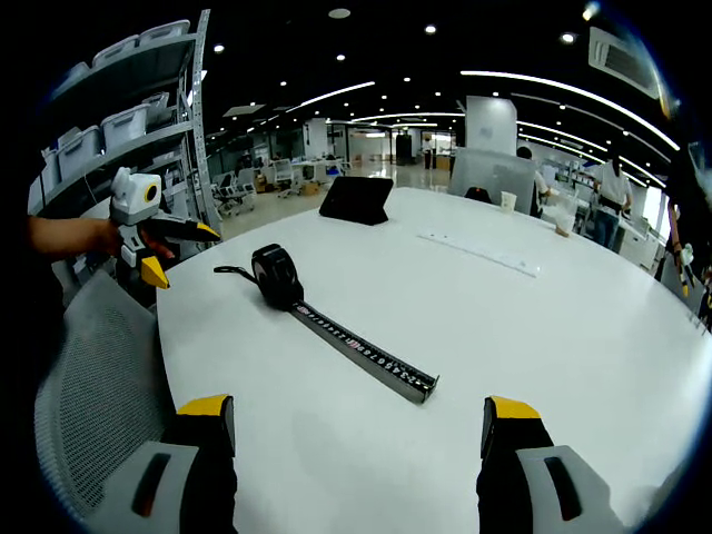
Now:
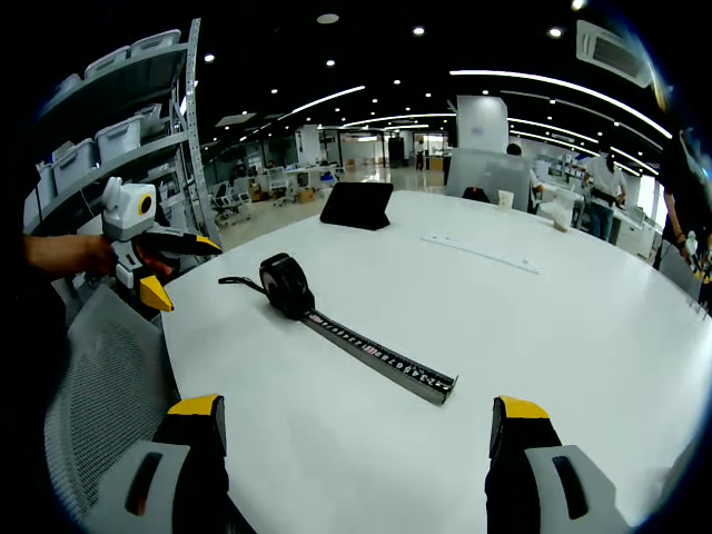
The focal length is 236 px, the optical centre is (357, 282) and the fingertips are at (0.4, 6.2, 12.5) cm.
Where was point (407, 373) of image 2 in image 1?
[388, 369]
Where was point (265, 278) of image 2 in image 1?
[256, 268]
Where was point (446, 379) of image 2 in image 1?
[426, 378]
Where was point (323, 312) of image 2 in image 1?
[310, 303]
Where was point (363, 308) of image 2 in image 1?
[351, 302]
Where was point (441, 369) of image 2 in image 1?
[424, 368]
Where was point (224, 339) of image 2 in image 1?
[216, 328]
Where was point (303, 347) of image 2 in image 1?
[290, 339]
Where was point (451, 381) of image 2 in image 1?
[431, 380]
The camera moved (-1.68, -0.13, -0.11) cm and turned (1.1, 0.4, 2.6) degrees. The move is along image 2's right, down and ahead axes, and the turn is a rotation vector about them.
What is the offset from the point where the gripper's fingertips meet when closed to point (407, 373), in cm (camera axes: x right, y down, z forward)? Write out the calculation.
Same point in image 1: (388, 369)
Lens distortion: too large to triangulate
Depth ≈ 22.7 cm
Right of the camera ≈ 5.1 cm
Down from the camera ≈ 9.3 cm
Offset = (right, down, depth) - fingertips = (5.1, 9.3, 22.7) - (0.4, 6.2, 12.5) = (4.7, 3.1, 10.2) cm
Between the fingers? no
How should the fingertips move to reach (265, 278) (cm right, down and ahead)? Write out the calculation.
Same point in image 1: (256, 268)
Lens distortion: too large to triangulate
Depth ≈ 34.0 cm
Right of the camera ≈ -14.1 cm
Down from the camera ≈ -0.6 cm
Offset = (right, down, depth) - fingertips = (-14.1, -0.6, 34.0) - (0.4, 6.2, 12.5) = (-14.5, -6.8, 21.5) cm
Between the fingers? no
